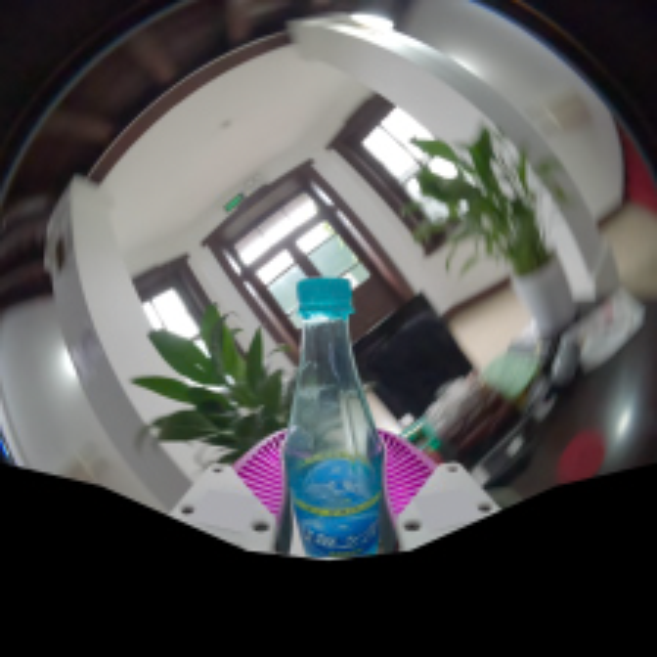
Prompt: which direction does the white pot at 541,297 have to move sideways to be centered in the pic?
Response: left

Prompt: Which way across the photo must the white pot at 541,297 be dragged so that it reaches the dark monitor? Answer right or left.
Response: left

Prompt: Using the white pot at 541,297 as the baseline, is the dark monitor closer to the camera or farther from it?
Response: farther

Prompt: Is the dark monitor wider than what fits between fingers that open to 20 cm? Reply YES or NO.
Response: YES

